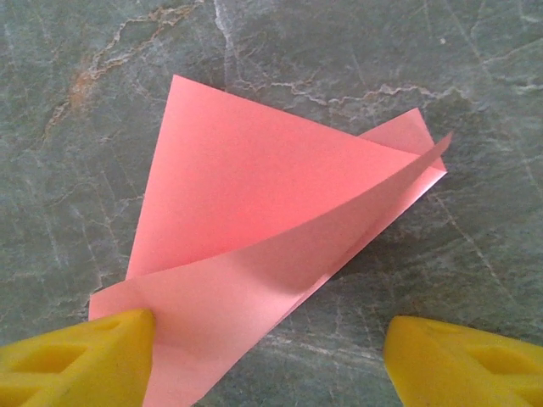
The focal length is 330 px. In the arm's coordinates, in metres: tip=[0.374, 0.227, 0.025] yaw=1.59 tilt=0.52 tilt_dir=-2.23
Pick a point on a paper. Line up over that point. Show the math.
Paper: at (265, 198)
Where the gripper would land: (276, 325)
Gap right in the image ≈ -0.005 m
Gap up in the image ≈ 0.035 m
Image right, in the arm's axes = (cos(yaw), sin(yaw)) = (cos(1.59), sin(1.59)) = (-0.019, 1.000)
Image up, in the arm's axes = (-sin(yaw), cos(yaw)) = (-1.000, -0.019)
Move = gap right × image right + gap up × image up = -0.005 × (-0.019, 1.000) + 0.035 × (-1.000, -0.019) = (-0.035, -0.006) m
New position = tip + move = (0.374, 0.227) + (-0.035, -0.006) = (0.339, 0.221) m
Distance to move = √((-0.035)² + (-0.006)²) = 0.036 m
Lined up before the move (within 0.02 m)? 0.036 ≥ 0.02, so no
